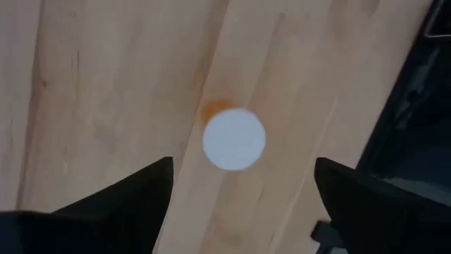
Q: Let me know whether the white-capped orange bottle seen at [234, 138] exceeds 0.1 m in width. (Y/N)
A: N
